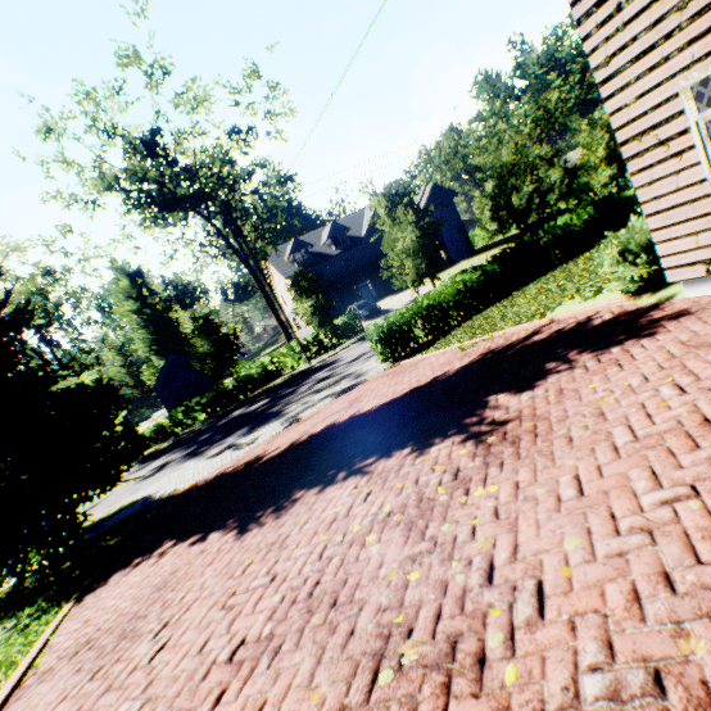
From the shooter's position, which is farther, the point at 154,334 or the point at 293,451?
the point at 154,334

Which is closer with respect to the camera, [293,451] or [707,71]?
[707,71]

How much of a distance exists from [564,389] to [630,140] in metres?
3.28

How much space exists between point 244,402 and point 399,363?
14.9m

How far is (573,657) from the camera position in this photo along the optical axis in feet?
6.49

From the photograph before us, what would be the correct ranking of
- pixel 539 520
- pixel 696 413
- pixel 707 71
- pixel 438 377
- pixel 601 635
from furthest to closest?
pixel 438 377
pixel 707 71
pixel 696 413
pixel 539 520
pixel 601 635

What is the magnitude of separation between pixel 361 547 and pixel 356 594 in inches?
24.3

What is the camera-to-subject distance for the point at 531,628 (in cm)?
223

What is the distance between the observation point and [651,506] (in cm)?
259

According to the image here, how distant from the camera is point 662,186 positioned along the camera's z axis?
5057 millimetres

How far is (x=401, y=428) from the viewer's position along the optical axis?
6.74 meters

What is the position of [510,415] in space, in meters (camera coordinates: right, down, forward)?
(1.88, 0.73, 4.94)

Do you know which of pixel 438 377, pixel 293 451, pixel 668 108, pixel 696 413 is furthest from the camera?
pixel 293 451

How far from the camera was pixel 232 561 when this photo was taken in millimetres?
5098

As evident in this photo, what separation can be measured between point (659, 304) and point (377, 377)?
32.7ft

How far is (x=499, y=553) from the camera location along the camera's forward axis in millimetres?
2879

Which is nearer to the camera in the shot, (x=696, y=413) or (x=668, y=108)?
(x=696, y=413)

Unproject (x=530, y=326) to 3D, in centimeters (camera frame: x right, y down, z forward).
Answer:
(381, -62, 883)

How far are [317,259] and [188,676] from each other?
46.5 metres

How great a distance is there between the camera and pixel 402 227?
19.0 metres

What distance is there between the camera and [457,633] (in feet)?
8.02

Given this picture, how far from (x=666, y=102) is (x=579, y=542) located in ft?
16.5

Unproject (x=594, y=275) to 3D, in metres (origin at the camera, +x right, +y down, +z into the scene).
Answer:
(5.02, -1.68, 8.49)
